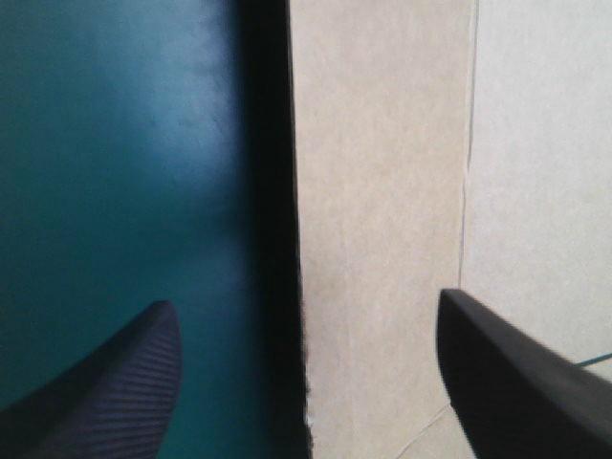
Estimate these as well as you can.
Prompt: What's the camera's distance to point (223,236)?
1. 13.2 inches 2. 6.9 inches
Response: 2

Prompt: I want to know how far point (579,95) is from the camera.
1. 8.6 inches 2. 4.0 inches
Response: 1

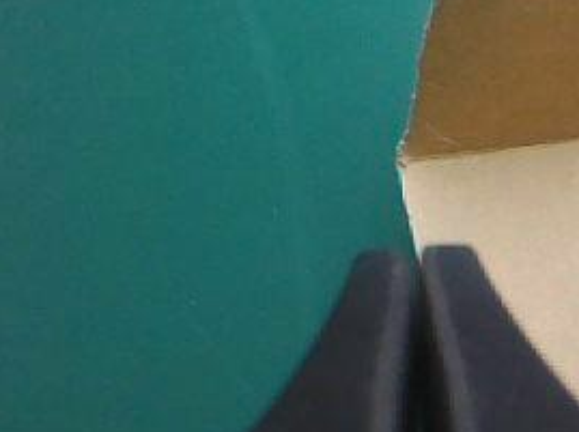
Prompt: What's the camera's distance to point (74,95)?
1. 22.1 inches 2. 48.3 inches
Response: 1

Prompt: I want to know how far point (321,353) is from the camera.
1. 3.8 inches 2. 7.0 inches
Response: 1

